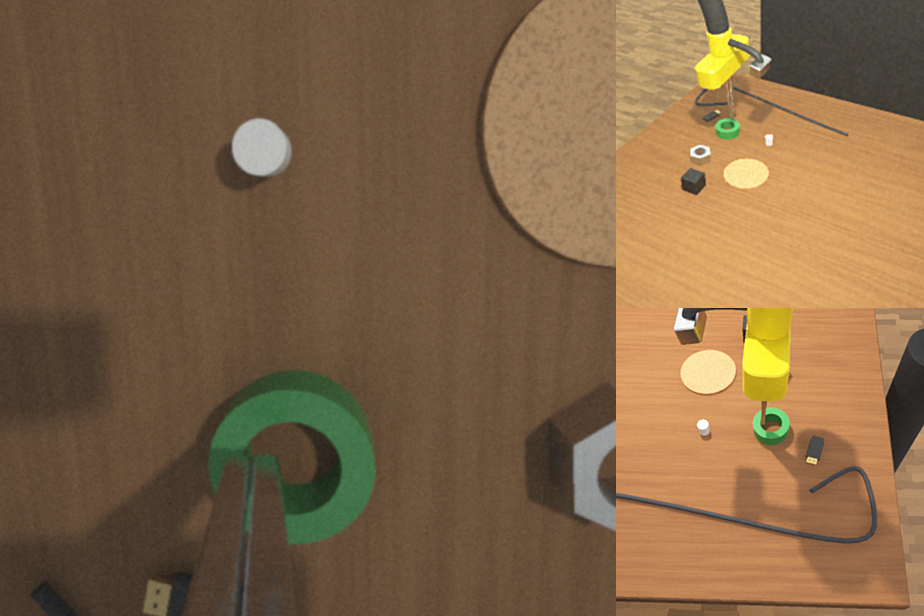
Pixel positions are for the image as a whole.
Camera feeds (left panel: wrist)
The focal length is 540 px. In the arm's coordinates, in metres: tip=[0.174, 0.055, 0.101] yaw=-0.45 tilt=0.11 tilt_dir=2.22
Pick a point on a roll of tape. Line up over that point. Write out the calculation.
Roll of tape: at (321, 410)
Going straight down, the gripper lands at: (268, 412)
Offset right in the picture ≈ 0.019 m
Offset up in the picture ≈ 0.009 m
Picture right, in the arm's axes = (cos(yaw), sin(yaw)) = (cos(-0.45), sin(-0.45)) = (0.900, -0.435)
Picture up, in the arm's axes = (-sin(yaw), cos(yaw)) = (0.435, 0.900)
Move = offset right × picture right + offset up × picture up = 0.019 × (0.900, -0.435) + 0.009 × (0.435, 0.900) = (0.021, 0.000) m
Target = tip + move = (0.174, 0.055) + (0.021, 0.000) = (0.195, 0.055) m
Length of the move = √(0.021² + 0.000²) = 0.021 m
Lined up before moving (within 0.02 m)? 0.021 ≥ 0.02, so no
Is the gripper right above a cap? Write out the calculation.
Cap: at (261, 147)
Going straight down, the gripper lands at: (268, 412)
Offset right in the picture ≈ 0.003 m
Offset up in the picture ≈ 0.087 m
Picture right, in the arm's axes = (cos(yaw), sin(yaw)) = (cos(-0.45), sin(-0.45)) = (0.900, -0.435)
Picture up, in the arm's axes = (-sin(yaw), cos(yaw)) = (0.435, 0.900)
Move = offset right × picture right + offset up × picture up = 0.003 × (0.900, -0.435) + 0.087 × (0.435, 0.900) = (0.041, 0.077) m
Target = tip + move = (0.174, 0.055) + (0.041, 0.077) = (0.215, 0.132) m
Length of the move = √(0.041² + 0.077²) = 0.087 m
Lined up (within 0.02 m)? 0.087 ≥ 0.02, so no
